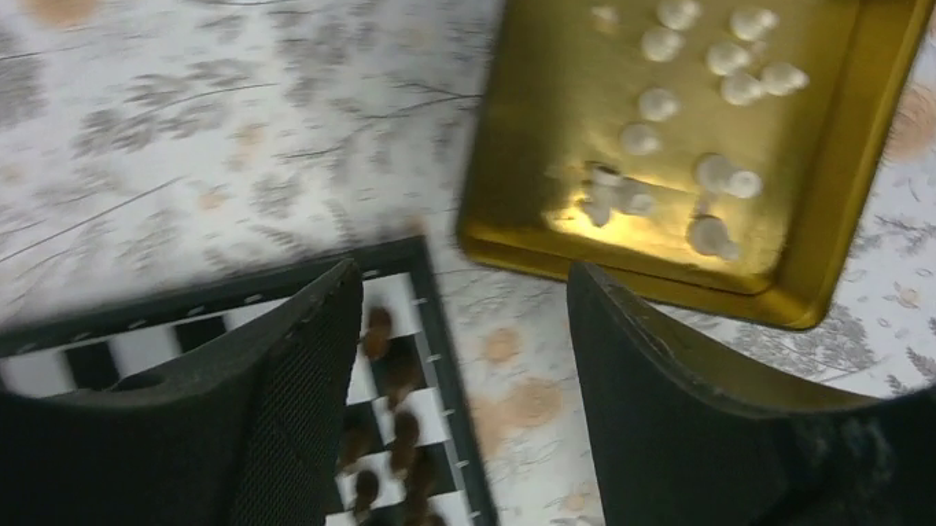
In image terms, is the board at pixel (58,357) left of the end effector? Yes or no? -> yes
How far to the side of the end effector does the small cream pawn at pixel (663,41) lie in centimetres? Roughly is fine. Number only. Count right as positive. -> +9
How far does the TCP still need to travel forward to reach the level of the small cream pawn at pixel (663,41) in centimetres? Roughly is fine. Number only. -> 16
From the camera, how far is the board in centimetres? Roughly is fine. Number only. -> 31
